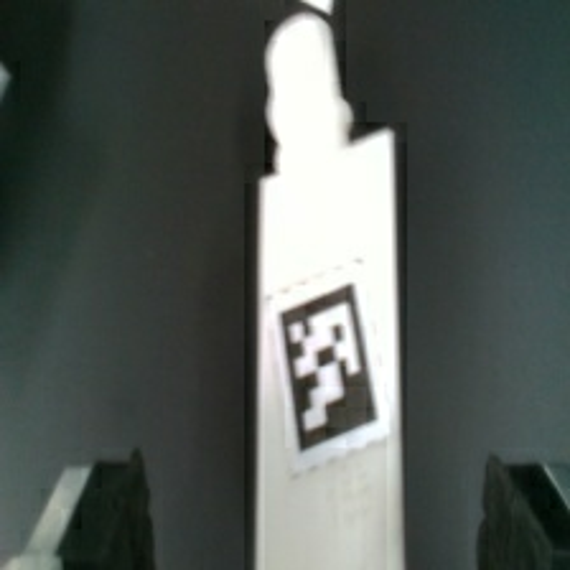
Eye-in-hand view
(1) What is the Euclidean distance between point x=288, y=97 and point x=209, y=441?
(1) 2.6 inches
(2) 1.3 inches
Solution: 1
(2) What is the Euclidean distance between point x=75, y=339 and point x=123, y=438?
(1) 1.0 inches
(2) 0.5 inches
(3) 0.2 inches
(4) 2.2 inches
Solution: 1
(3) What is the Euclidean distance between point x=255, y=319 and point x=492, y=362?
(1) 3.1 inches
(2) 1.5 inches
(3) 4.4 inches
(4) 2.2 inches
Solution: 1
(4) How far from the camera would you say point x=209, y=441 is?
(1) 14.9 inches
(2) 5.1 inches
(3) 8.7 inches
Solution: 2
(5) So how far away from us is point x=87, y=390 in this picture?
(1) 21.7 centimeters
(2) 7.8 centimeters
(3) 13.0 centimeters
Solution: 3
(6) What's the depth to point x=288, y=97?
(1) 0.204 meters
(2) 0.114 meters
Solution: 2
